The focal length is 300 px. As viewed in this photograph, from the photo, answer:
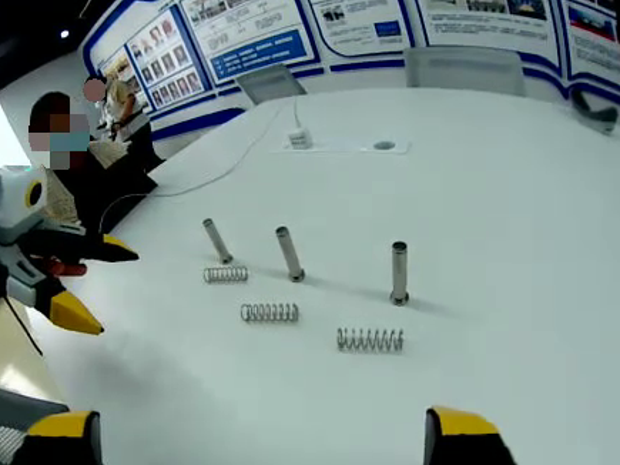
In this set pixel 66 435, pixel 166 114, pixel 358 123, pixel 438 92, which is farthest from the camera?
pixel 166 114

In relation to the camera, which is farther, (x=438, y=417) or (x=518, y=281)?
(x=518, y=281)

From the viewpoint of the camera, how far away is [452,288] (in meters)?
0.24

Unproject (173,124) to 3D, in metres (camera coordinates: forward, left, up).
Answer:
(3.314, 1.641, 1.404)

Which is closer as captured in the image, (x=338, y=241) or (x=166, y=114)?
(x=338, y=241)

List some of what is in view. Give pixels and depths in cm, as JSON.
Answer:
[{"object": "pins", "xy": [291, 253], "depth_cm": 27.8}]

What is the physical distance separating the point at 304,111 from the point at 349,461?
35.31 inches

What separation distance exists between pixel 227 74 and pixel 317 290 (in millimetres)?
2890

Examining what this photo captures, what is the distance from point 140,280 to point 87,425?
33.7cm

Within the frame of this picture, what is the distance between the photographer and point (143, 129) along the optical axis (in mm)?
2088

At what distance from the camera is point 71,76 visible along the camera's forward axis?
3107 millimetres

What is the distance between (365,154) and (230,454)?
0.48 metres

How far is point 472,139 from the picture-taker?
49.4 cm

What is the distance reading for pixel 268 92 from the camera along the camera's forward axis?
159.1 cm

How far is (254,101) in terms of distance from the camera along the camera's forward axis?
1.48 metres

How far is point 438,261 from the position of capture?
0.27m

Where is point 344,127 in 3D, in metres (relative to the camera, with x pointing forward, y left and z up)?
(0.658, -0.083, 0.240)

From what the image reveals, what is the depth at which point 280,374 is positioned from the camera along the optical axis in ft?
0.69
